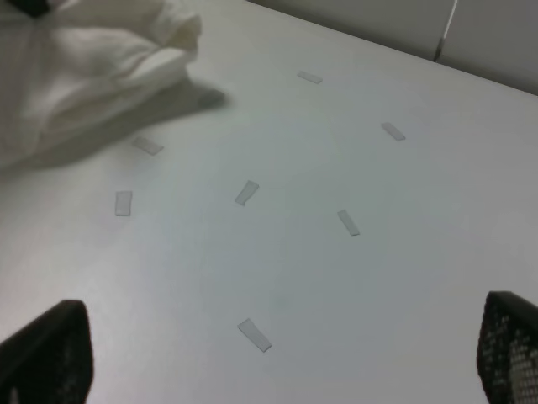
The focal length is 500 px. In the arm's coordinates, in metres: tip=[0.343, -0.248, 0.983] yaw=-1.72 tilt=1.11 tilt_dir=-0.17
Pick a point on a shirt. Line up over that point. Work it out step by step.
Shirt: at (76, 60)
Going straight down, the gripper lands: below the image
Error right in the image ≈ -0.155 m
Error up in the image ≈ 0.311 m
Image right, in the arm's axes = (cos(yaw), sin(yaw)) = (cos(-1.72), sin(-1.72)) = (-0.149, -0.989)
Image up, in the arm's axes = (-sin(yaw), cos(yaw)) = (0.989, -0.149)
Move = error right * image right + error up * image up = -0.155 * (-0.149, -0.989) + 0.311 * (0.989, -0.149) = (0.331, 0.107) m
Target = tip + move = (0.343, -0.248) + (0.331, 0.107) = (0.674, -0.141) m
Length of the move = sqrt(0.331^2 + 0.107^2) = 0.348 m
Lined up before the move (within 0.02 m)? 0.348 >= 0.02, so no
